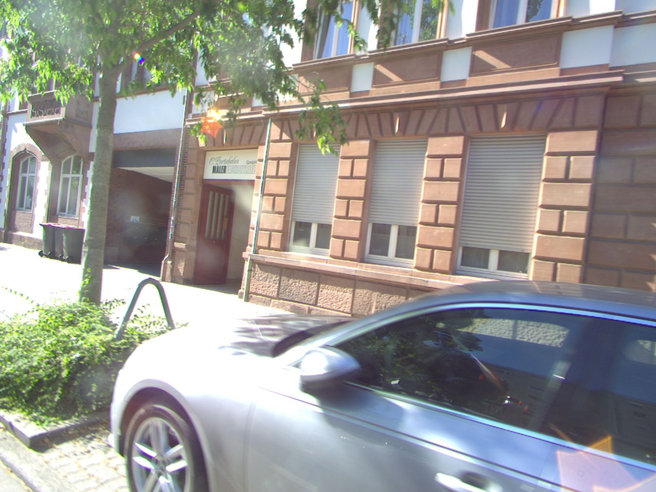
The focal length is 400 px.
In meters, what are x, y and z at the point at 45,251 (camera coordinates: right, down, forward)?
(-8.94, 0.17, 13.27)

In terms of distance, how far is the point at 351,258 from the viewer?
25.6ft

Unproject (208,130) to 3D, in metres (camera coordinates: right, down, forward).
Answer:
(-1.44, -1.34, 4.99)

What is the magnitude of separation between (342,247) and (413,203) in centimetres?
159

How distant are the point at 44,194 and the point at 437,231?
1509 centimetres

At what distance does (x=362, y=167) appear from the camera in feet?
25.4

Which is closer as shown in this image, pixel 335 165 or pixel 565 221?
pixel 565 221

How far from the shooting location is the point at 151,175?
14.0m

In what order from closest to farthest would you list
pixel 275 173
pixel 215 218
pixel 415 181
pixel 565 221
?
pixel 565 221 → pixel 415 181 → pixel 275 173 → pixel 215 218

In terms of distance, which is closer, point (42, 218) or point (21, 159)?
point (42, 218)

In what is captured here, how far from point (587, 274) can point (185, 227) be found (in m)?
9.08

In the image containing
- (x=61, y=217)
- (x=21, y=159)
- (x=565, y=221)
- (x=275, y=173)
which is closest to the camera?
(x=565, y=221)

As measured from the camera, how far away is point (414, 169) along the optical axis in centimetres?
738

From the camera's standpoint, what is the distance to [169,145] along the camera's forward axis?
1136 cm

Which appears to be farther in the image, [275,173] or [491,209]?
[275,173]

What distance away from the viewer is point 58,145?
15029mm

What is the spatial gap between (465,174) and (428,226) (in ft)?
3.42

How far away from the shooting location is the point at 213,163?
1065cm

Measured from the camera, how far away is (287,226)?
346 inches

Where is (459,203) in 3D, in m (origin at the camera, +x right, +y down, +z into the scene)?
(2.21, -0.68, 6.70)

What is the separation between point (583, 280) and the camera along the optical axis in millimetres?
5620

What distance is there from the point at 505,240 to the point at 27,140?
714 inches

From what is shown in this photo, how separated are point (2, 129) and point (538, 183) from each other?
21.0 meters
